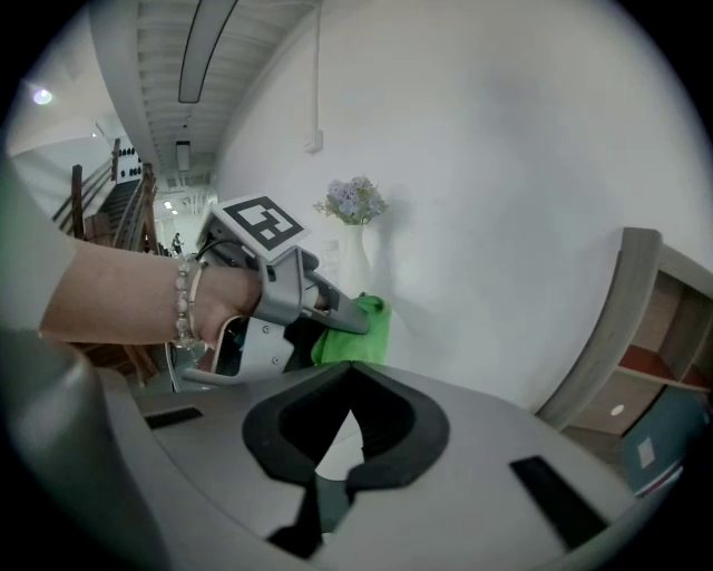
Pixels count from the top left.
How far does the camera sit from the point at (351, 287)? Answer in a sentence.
The estimated depth of the point at (351, 287) from the camera is 48.2 centimeters.
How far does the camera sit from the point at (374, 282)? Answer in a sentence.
The estimated depth of the point at (374, 282) from the camera is 62.3 centimeters.
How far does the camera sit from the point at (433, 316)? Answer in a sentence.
The estimated depth of the point at (433, 316) from the camera is 49.7 centimeters.
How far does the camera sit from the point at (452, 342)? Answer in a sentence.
The estimated depth of the point at (452, 342) from the camera is 46.9 centimeters.
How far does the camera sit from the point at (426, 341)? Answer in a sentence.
The estimated depth of the point at (426, 341) from the camera is 53.2 centimeters.
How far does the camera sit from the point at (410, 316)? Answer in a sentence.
The estimated depth of the point at (410, 316) from the camera is 55.4 centimeters.
